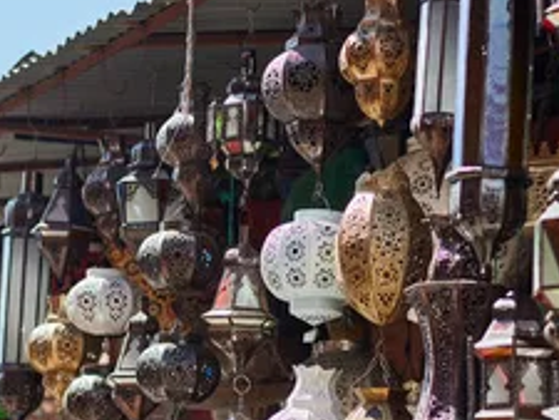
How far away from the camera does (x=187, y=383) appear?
602 centimetres

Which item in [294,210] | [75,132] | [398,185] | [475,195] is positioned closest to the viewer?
[475,195]

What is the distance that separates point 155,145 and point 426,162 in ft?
4.02

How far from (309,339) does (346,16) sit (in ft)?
2.89

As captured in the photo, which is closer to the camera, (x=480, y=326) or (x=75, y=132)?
(x=480, y=326)

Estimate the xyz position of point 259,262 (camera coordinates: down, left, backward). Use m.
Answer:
(0.13, 0.05, -5.77)

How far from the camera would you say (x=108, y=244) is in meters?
6.95

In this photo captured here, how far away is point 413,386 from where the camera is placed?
5679mm

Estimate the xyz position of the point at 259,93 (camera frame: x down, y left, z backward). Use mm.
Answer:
(-292, 50, -5864)

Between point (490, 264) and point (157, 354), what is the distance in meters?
1.47

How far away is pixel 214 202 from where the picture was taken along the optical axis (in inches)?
246

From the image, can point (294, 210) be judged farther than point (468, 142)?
Yes

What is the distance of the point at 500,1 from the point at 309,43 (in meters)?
1.00

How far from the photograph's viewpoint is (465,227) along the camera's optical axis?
14.8 feet

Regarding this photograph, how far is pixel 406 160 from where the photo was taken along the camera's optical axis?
5.38 m

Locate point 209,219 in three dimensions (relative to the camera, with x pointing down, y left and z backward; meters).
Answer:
(0.03, 0.20, -6.76)

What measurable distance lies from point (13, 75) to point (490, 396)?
275cm

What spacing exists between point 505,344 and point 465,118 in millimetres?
454

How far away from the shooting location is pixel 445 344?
4917mm

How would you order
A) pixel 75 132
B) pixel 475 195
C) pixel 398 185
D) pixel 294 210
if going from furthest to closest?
pixel 75 132 > pixel 294 210 > pixel 398 185 > pixel 475 195

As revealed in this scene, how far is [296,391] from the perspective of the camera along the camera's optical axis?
571cm

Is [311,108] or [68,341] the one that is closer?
[311,108]

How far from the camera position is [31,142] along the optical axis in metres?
8.06
